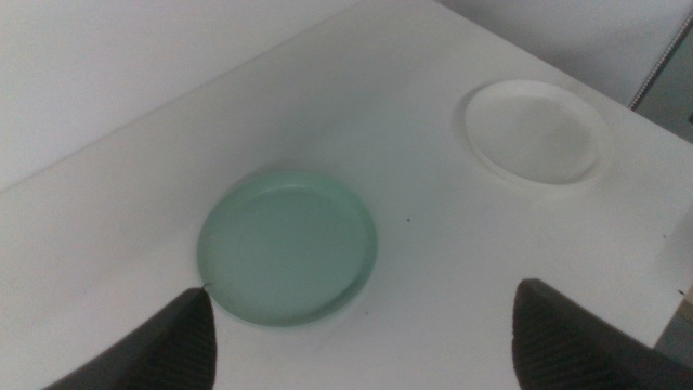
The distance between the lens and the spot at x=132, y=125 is 654 mm.
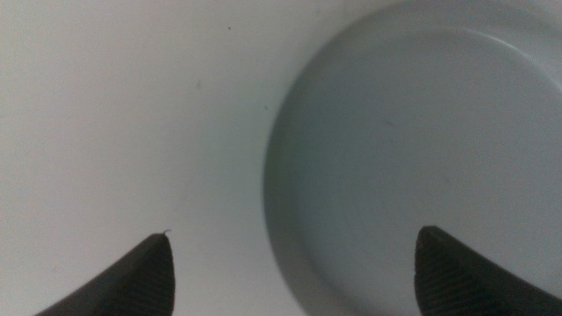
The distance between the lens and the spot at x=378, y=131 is 207 mm.
